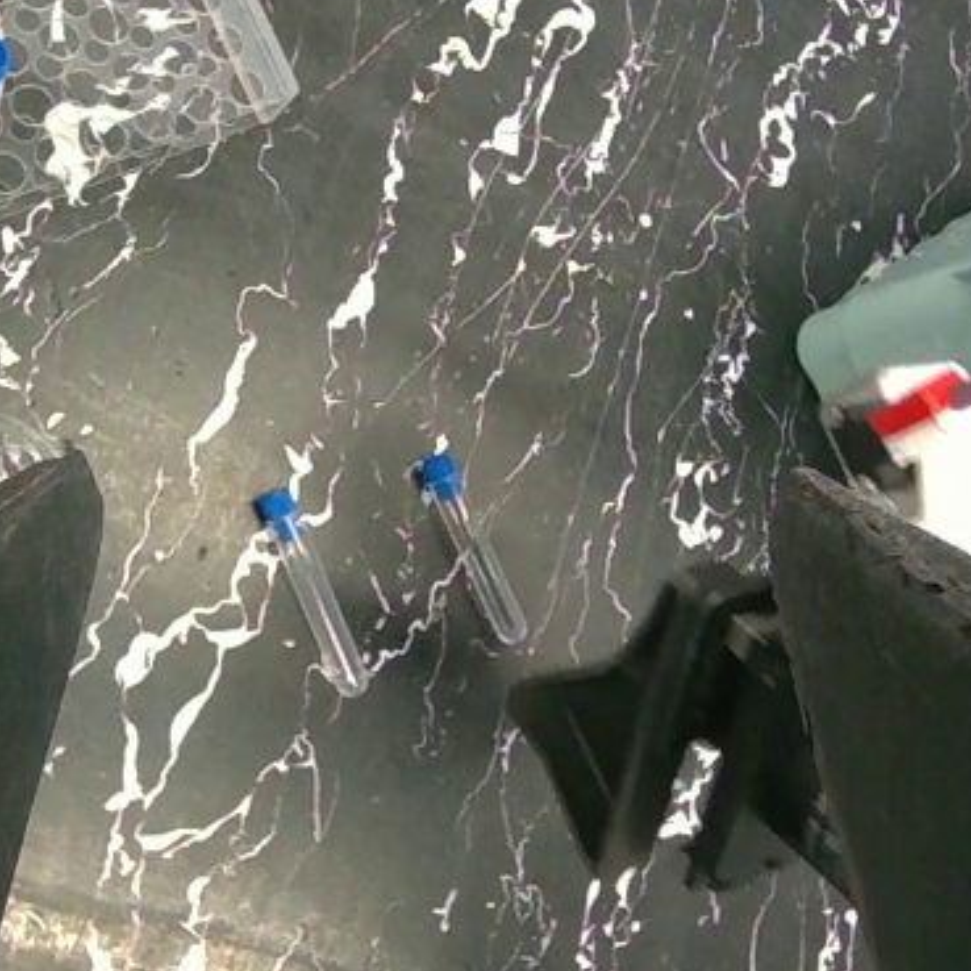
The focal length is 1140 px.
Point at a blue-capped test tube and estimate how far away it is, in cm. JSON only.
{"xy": [435, 472], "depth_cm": 46.8}
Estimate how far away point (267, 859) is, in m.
0.422
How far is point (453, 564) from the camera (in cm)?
47.3
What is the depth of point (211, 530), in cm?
43.2
